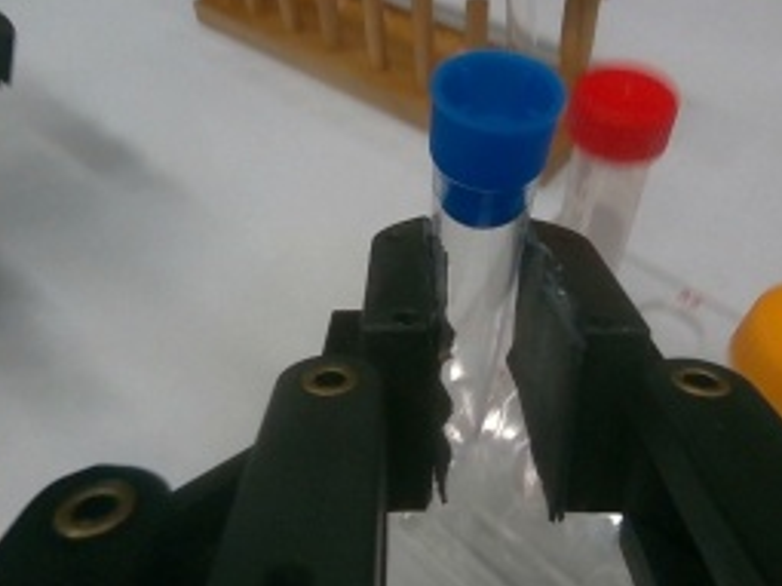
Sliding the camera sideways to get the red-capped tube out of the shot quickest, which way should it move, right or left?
left

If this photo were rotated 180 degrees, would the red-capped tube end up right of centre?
no

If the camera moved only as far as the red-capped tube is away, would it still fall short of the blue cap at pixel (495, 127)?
no

